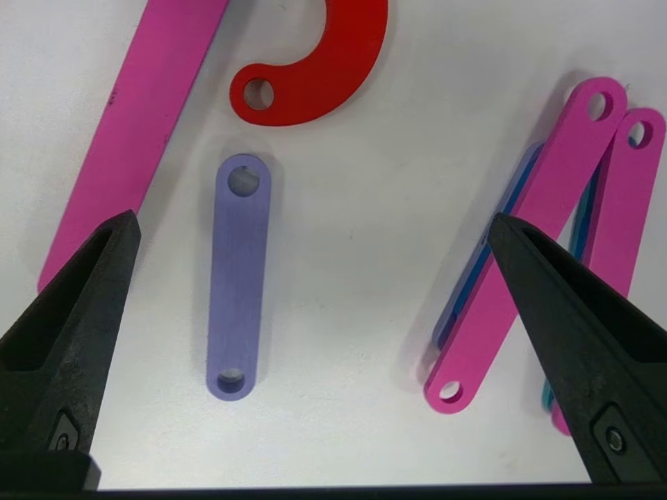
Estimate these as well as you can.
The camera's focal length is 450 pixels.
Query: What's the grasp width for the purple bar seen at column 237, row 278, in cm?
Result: 1.8 cm
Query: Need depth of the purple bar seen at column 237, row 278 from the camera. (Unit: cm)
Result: 15.1 cm
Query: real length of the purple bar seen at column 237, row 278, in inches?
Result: 3.4 in
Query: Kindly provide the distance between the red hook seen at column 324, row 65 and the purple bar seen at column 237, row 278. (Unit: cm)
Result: 7.4 cm
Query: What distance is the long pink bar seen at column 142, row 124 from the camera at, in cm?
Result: 13.0 cm
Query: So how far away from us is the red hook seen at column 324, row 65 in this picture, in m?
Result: 0.138 m
